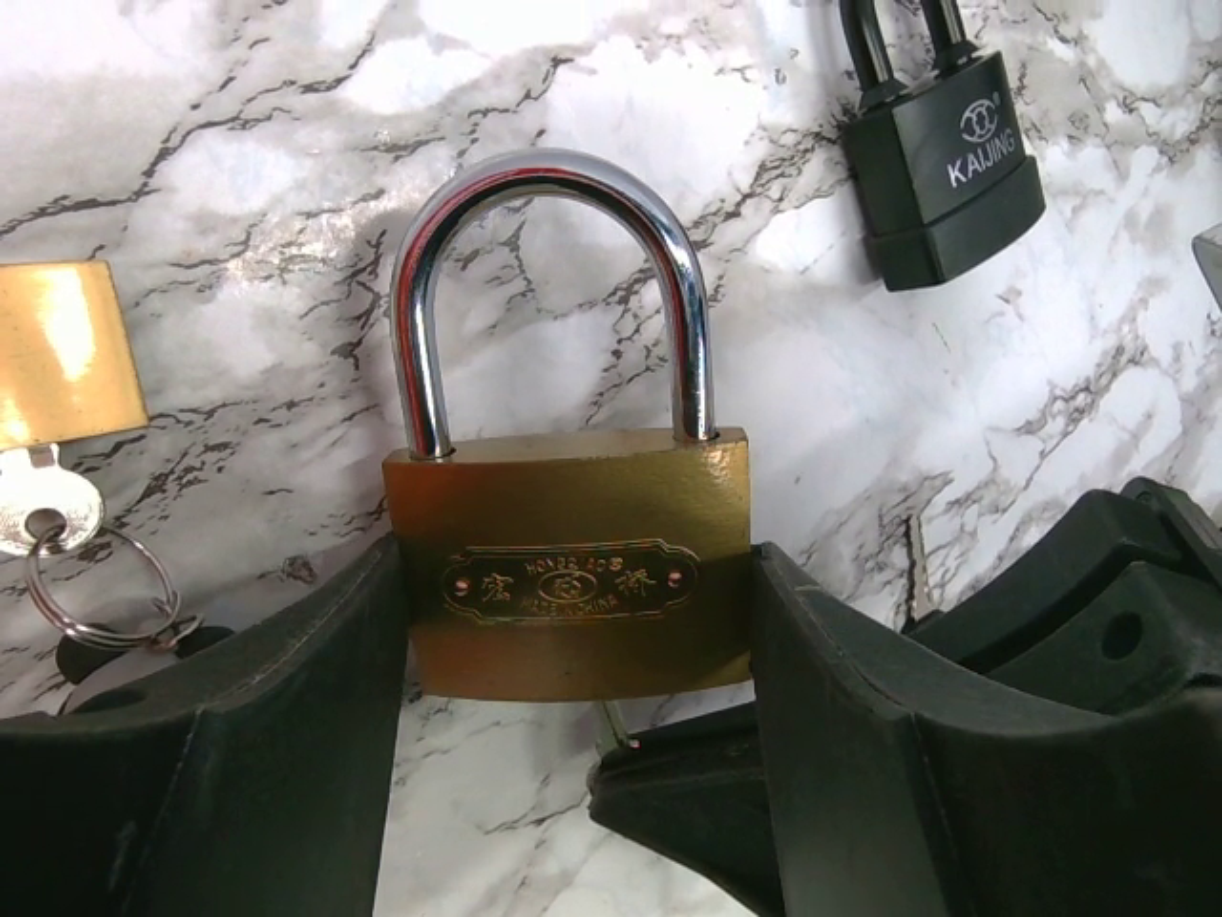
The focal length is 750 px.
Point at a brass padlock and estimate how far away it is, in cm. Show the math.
Location: (579, 562)
Edges: (567, 151), (567, 700)
Span in the image = 700 - 151 = 549 px
Physical span ~ 9.8 cm
Depth = focal length * physical span / span in the image = 750 * 9.8 / 549 = 13.4 cm
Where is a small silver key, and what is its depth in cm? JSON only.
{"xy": [35, 486], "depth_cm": 11.3}
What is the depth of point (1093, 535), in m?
0.13
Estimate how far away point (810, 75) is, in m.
0.20
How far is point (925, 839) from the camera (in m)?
0.06
